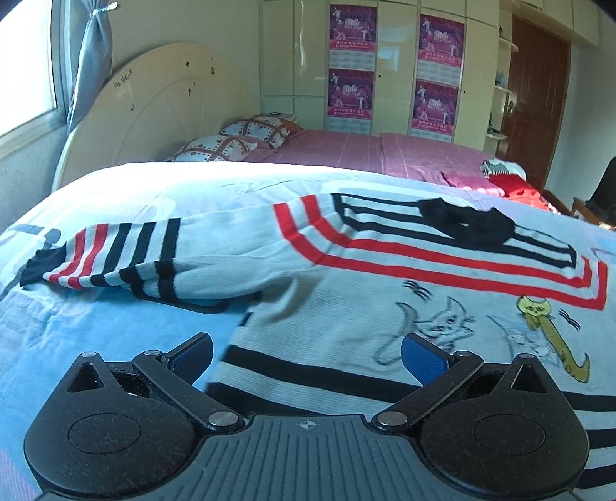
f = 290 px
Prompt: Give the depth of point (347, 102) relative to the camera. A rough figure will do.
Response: Depth: 2.2m.

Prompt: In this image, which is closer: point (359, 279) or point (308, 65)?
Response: It's point (359, 279).

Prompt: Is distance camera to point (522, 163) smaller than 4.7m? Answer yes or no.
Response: yes

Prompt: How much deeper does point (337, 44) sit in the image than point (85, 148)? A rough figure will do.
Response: Point (337, 44) is 1.1m farther back.

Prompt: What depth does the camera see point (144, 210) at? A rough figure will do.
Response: Depth: 0.4m.

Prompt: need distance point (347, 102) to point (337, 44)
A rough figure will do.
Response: roughly 0.5m

